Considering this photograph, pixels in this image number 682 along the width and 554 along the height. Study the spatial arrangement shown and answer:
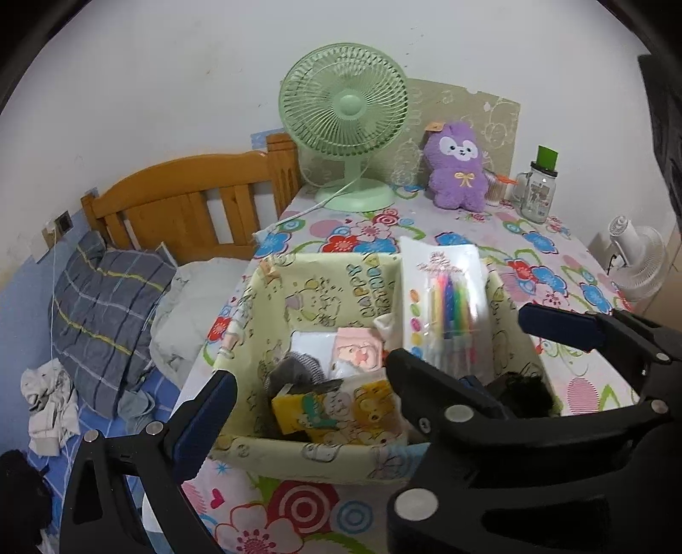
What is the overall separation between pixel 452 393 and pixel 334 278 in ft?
0.53

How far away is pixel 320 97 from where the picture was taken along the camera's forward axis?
0.32 m

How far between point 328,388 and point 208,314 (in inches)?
13.94

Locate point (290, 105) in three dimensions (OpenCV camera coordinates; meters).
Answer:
(-0.086, -0.308, 0.330)

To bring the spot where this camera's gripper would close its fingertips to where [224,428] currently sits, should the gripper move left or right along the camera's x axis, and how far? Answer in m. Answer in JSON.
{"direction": "left", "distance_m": 0.064}

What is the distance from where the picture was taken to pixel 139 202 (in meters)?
0.64

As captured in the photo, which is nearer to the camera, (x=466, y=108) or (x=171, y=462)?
(x=171, y=462)

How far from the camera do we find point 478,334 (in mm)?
157

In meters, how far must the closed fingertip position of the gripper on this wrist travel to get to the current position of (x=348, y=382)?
0.01

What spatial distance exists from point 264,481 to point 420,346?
0.16 meters

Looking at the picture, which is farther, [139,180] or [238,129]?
[139,180]

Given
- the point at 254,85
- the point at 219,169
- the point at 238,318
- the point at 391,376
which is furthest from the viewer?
the point at 219,169

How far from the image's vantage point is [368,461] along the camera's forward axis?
9.5 cm

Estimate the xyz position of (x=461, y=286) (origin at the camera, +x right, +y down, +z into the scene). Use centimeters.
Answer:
(8.1, -0.8, 16.9)

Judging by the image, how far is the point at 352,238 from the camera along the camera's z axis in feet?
1.37

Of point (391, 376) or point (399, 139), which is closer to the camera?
point (391, 376)

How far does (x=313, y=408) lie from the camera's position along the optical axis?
0.448ft

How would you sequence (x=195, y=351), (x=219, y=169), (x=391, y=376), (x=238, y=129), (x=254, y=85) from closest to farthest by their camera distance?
(x=391, y=376) → (x=195, y=351) → (x=254, y=85) → (x=238, y=129) → (x=219, y=169)

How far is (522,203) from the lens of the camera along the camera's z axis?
0.49 m

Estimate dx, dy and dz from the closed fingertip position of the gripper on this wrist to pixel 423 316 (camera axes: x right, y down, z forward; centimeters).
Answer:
(5.0, -2.3, 2.9)

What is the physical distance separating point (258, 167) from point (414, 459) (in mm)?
672

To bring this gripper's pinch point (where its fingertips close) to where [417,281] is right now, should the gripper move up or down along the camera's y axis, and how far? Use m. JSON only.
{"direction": "up", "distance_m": 0.046}

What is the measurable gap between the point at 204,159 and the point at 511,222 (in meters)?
0.78

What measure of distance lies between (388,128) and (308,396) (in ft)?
1.38

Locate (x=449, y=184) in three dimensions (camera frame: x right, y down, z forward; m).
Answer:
(0.219, -0.236, 0.479)

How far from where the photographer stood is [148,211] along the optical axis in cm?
67.0

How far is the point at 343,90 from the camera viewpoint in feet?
1.00
